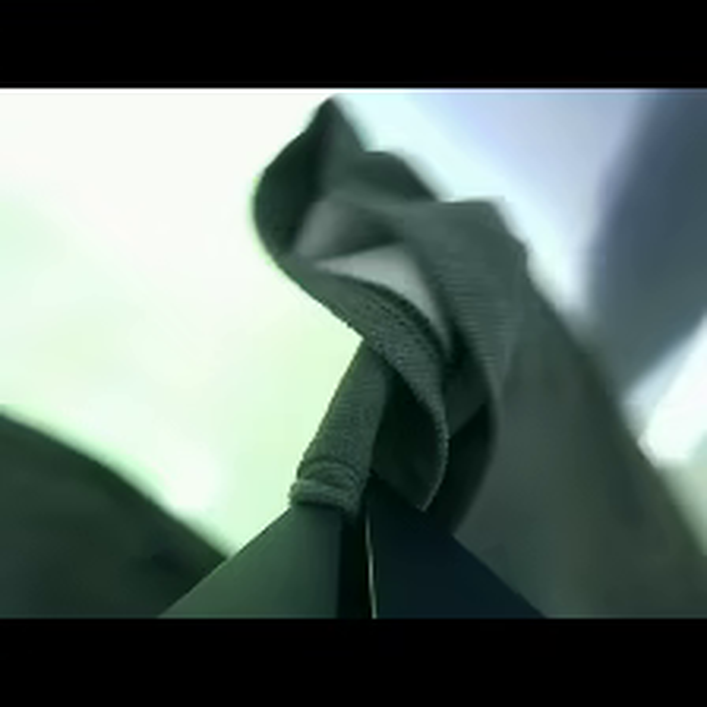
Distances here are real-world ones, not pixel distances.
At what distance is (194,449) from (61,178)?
0.116m

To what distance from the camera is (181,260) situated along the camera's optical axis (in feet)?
0.971

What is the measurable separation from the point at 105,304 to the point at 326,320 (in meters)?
0.090

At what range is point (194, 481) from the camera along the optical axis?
311mm

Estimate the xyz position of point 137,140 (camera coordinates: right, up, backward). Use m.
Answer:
(-0.072, 0.085, -0.284)

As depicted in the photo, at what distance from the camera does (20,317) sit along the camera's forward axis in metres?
0.279

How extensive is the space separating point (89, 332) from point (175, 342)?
3.2 cm

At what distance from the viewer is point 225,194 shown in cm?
29.8

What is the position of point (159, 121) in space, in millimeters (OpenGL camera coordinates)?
(-64, 92, -286)

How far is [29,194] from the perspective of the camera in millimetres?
274

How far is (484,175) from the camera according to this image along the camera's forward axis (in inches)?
13.11

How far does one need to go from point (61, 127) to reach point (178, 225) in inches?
2.11

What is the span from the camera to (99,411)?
0.966ft

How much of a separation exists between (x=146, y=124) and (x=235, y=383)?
0.346ft

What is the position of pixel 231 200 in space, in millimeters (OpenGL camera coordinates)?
(-38, 65, -299)

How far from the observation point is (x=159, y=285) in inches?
11.60

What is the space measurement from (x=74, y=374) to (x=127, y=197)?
7.0cm

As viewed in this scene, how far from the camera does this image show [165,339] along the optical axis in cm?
29.8
